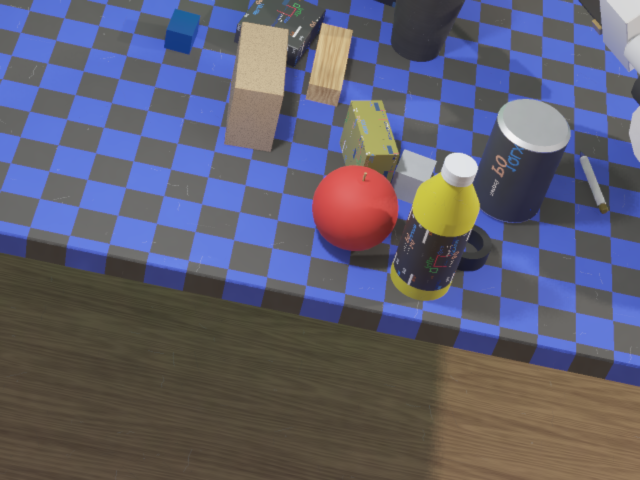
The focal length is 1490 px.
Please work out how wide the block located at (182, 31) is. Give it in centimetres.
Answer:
3 centimetres
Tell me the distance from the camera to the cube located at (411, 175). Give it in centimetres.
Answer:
149 centimetres
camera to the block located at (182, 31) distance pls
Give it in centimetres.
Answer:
158 centimetres
